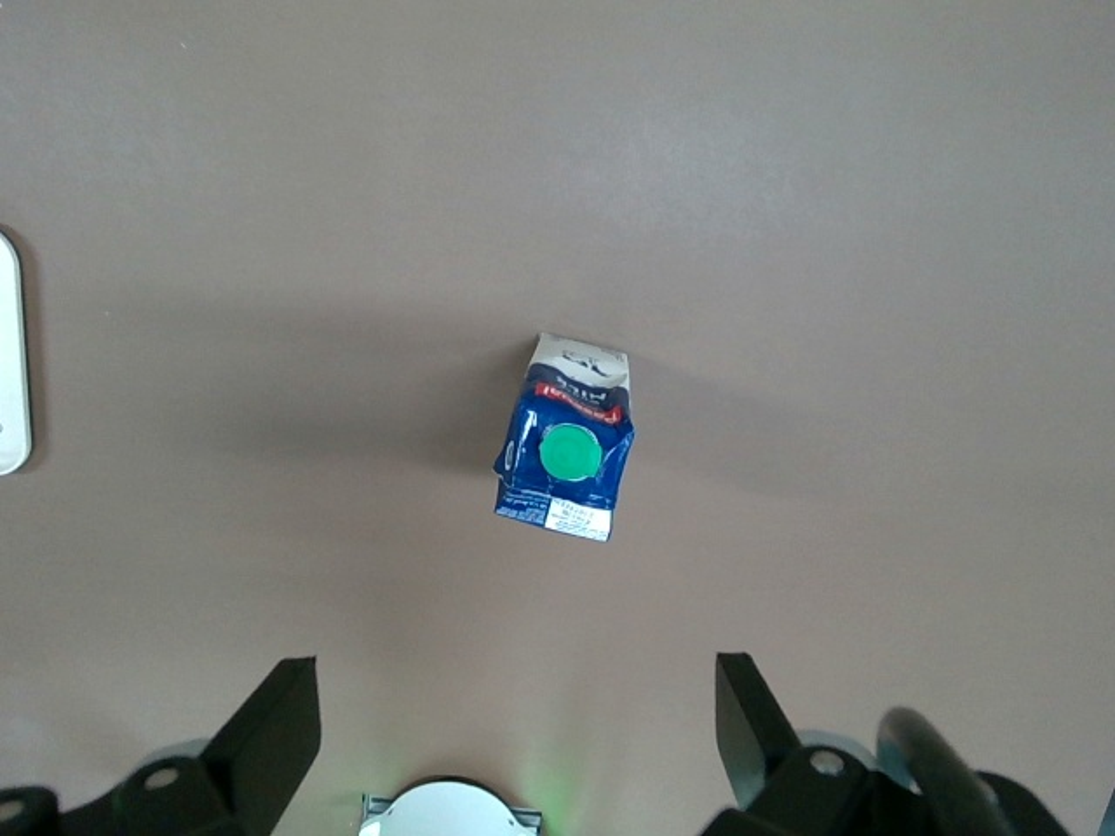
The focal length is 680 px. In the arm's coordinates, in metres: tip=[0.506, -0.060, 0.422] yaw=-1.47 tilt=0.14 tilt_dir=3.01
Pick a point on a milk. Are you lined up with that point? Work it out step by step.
Milk: at (570, 457)
Spot straight below the gripper: (550, 427)
Gap right in the picture ≈ 0.010 m
Gap up in the picture ≈ -0.016 m
Picture right, in the arm's axes = (cos(yaw), sin(yaw)) = (cos(-1.47), sin(-1.47)) = (0.101, -0.995)
Picture up, in the arm's axes = (-sin(yaw), cos(yaw)) = (0.995, 0.101)
Move = gap right × picture right + gap up × picture up = 0.010 × (0.101, -0.995) + (-0.016) × (0.995, 0.101) = (-0.015, -0.012) m
Target = tip + move = (0.506, -0.060) + (-0.015, -0.012) = (0.491, -0.072) m
Length of the move = √((-0.015)² + (-0.012)²) = 0.019 m
Lined up (within 0.02 m)? 0.019 < 0.02, so yes
